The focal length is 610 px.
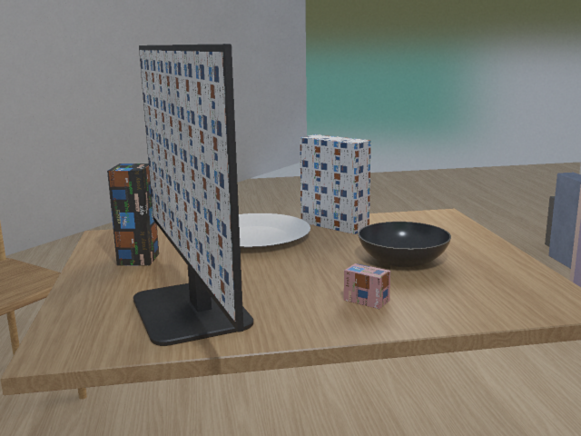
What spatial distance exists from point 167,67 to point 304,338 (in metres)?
0.48

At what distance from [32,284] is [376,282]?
4.629ft

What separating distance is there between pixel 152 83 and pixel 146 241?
13.47 inches

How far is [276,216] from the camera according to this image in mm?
1566

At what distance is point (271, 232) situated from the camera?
1488mm

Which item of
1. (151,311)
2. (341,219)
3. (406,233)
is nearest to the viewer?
(151,311)

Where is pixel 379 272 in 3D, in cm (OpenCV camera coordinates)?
(15.6, 9.6, 106.4)

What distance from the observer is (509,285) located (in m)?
1.15

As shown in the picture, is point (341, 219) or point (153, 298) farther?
point (341, 219)

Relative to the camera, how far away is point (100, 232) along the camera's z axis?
1527mm

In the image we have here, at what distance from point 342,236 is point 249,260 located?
263 millimetres

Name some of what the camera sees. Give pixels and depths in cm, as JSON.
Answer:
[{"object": "box", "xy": [132, 214], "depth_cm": 125.8}, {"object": "plate", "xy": [270, 229], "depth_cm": 151.0}, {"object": "bowl", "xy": [404, 240], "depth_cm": 135.6}]

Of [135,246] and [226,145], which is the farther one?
[135,246]

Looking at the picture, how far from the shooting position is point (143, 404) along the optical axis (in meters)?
2.15

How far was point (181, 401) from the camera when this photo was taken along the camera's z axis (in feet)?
7.12

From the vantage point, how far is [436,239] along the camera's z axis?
4.318 feet

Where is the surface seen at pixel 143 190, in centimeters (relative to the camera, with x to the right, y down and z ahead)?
(-29.9, -5.6, 124.4)

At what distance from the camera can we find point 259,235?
4.796 ft
